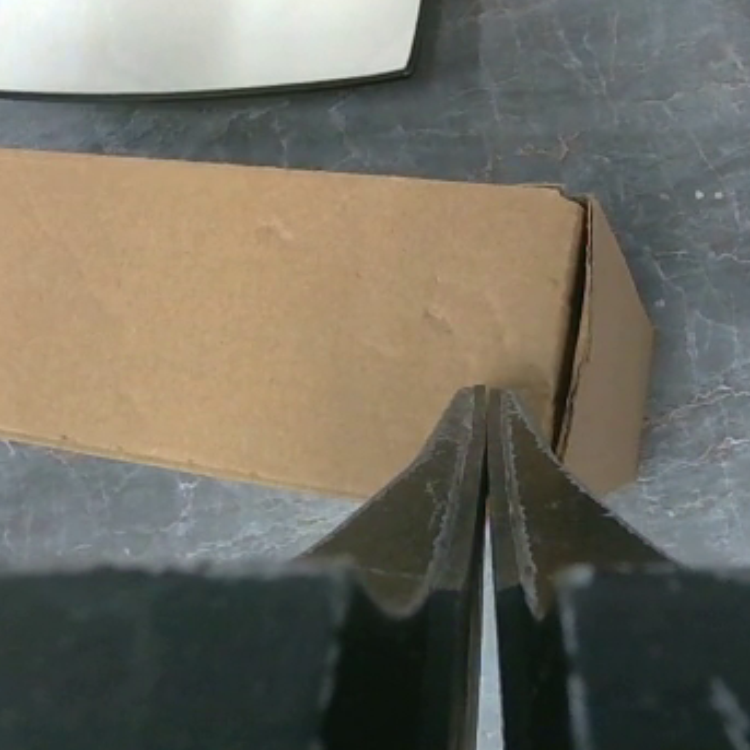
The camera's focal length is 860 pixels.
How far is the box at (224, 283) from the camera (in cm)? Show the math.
Physical size ≈ 6.1 cm
Opposite edges: (211, 474), (232, 166)
Apparent size = √((232 − 211)² + (474 − 166)²) = 309 px
Distance from the camera = focal length × physical size / apparent size = 860 × 6.1 / 309 = 17.0 cm
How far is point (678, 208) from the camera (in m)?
0.334
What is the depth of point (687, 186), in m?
0.334
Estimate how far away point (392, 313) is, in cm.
15.9
